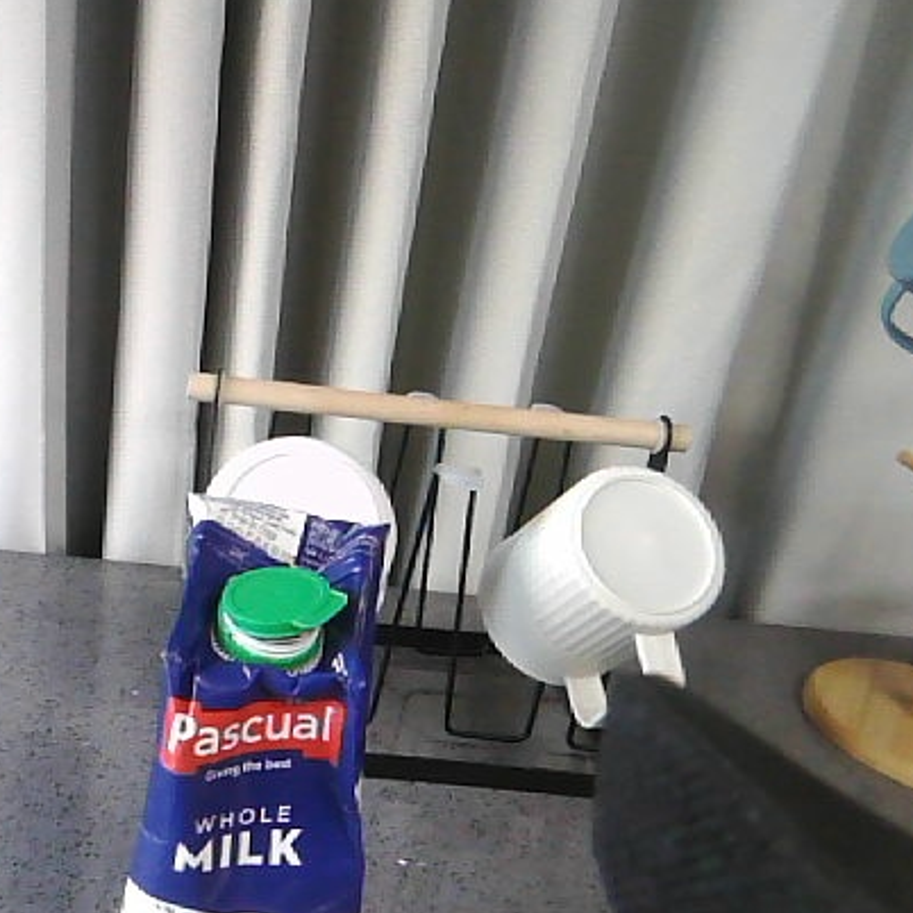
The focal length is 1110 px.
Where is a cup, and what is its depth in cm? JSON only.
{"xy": [614, 566], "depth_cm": 47.4}
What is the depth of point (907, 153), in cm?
66.5
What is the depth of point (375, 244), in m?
0.644
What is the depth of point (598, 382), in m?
0.728
